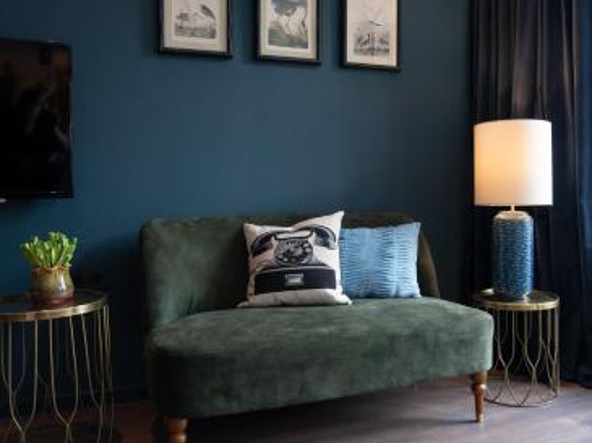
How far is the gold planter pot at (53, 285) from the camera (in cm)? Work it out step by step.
Edge pixels: (31, 286), (74, 286)
Actual size ≈ 15.1 cm
Size in the image = 74 - 31 = 43 px
Focal length ≈ 570 px
Depth = focal length * actual size / size in the image = 570 * 15.1 / 43 = 200.2 cm
